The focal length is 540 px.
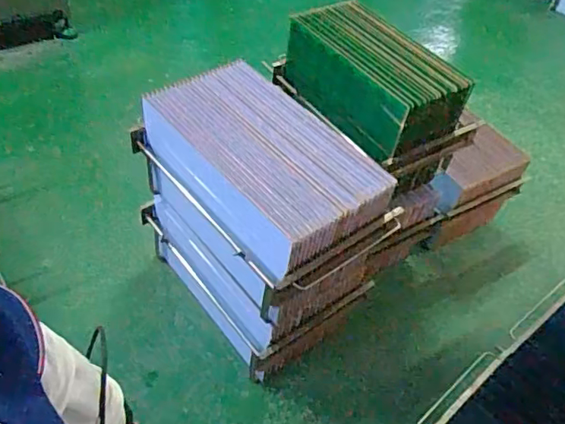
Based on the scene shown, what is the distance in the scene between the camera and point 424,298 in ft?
6.944

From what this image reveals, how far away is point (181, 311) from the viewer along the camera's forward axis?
184.8 centimetres

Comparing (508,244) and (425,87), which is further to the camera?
(508,244)

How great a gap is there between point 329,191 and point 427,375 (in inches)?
33.24

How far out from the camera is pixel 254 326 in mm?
1739

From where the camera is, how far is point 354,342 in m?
1.912

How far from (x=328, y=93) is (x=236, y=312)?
0.782 meters

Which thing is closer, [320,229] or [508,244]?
[320,229]

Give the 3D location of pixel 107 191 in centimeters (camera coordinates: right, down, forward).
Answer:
(-77.9, -9.3, 238.5)

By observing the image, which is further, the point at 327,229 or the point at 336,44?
the point at 336,44

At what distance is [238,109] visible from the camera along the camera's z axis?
1457mm

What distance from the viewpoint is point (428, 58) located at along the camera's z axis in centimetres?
164.6

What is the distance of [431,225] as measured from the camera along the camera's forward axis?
2.014 m

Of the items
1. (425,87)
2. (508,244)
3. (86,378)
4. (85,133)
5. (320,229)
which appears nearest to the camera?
(86,378)

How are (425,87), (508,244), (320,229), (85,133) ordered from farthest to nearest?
(85,133) → (508,244) → (425,87) → (320,229)

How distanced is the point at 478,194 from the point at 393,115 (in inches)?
22.45

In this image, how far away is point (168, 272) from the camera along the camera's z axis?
77.37 inches

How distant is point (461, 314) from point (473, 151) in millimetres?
602

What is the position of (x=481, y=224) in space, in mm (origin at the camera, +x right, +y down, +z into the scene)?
(808, 51, 2239)

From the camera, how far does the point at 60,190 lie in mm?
2221

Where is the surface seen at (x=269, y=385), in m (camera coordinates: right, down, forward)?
(-0.040, 0.549, 1.717)

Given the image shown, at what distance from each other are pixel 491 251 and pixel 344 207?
1219 mm

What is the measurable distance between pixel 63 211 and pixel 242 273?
0.842 metres
